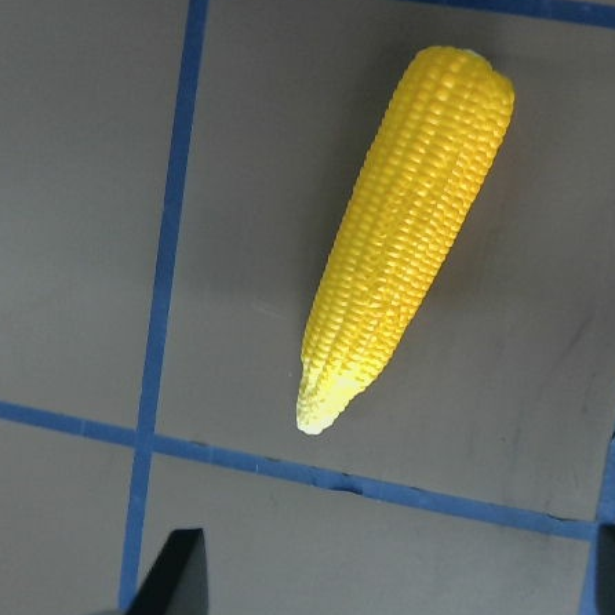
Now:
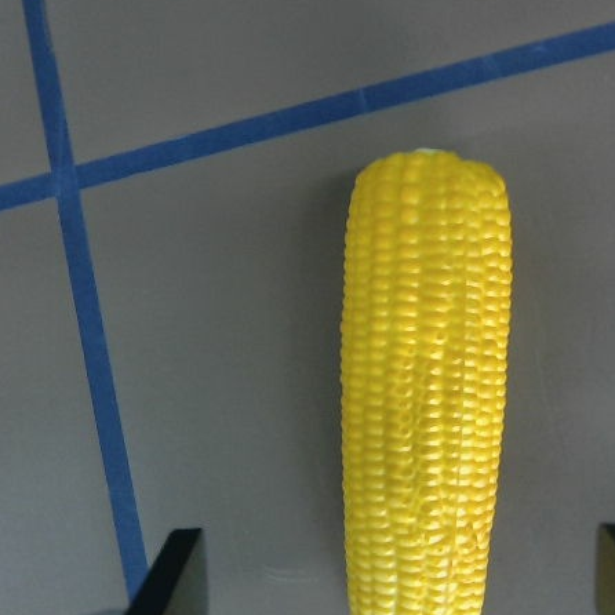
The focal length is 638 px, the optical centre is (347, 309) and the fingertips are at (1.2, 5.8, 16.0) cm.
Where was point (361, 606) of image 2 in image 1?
[313, 332]
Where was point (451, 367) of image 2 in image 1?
[427, 204]
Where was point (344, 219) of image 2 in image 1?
[397, 79]
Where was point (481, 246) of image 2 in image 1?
[480, 134]
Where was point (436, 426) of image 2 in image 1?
[403, 237]
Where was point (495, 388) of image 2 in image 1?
[450, 231]
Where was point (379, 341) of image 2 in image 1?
[389, 170]
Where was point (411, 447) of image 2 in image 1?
[383, 244]
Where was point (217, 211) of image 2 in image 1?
[309, 35]
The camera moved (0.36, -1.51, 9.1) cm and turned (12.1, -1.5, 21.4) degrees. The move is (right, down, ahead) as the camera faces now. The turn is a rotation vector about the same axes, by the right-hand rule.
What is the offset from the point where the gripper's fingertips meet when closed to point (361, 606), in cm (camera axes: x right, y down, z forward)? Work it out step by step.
Match in image 1: (313, 332)
Lens distortion: small
Corrected for the turn = (313, 332) rotated by (-12.1, 1.5, -21.4) degrees = (365, 475)
Parallax in y = 475 - 606 = -131 px
Pixels from centre = 475 - 309 = 166 px
Depth = (focal length * move down - pixels from centre * move ahead) / parallax = (638 * (-1.51) - 166 * 9.1) / (-131) = (-963.38 - 1510.6) / (-131) = -2473.98 / (-131) = 18.9 cm
Right of the camera = (x - centre x) * depth / focal length = (361 - 347) * 18.9 / 638 = 0.4 cm
Down from the camera = (y - centre y) * depth / focal length = (606 - 309) * 18.9 / 638 = 8.8 cm
Offset = (right, down, depth) - fingertips = (0.4, 8.8, 18.9) - (1.2, 5.8, 16.0) = (-0.8, 3.0, 2.9) cm
Would closing now pinch that exact spot? no
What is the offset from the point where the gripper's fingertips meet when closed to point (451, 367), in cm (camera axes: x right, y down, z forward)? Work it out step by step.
Match in image 1: (427, 204)
Lens distortion: small
Corrected for the turn = (427, 204) rotated by (-12.1, 1.5, -21.4) degrees = (424, 312)
Parallax in y = 312 - 367 = -55 px
Pixels from centre = 312 - 309 = 3 px
Depth = (focal length * move down - pixels from centre * move ahead) / parallax = (638 * (-1.51) - 3 * 9.1) / (-55) = (-963.38 - 27.3) / (-55) = -990.68 / (-55) = 18.0 cm
Right of the camera = (x - centre x) * depth / focal length = (451 - 347) * 18.0 / 638 = 2.9 cm
Down from the camera = (y - centre y) * depth / focal length = (367 - 309) * 18.0 / 638 = 1.6 cm
Offset = (right, down, depth) - fingertips = (2.9, 1.6, 18.0) - (1.2, 5.8, 16.0) = (1.7, -4.2, 2.0) cm
Would closing now pinch that exact spot? no
